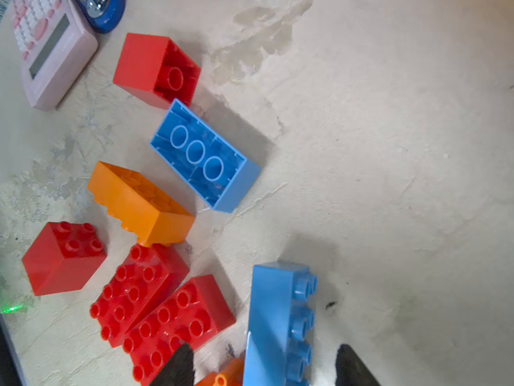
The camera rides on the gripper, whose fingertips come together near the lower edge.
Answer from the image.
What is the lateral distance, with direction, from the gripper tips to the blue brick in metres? About 0.004 m to the right, I think.
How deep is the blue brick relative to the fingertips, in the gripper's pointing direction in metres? Something like 0.020 m.
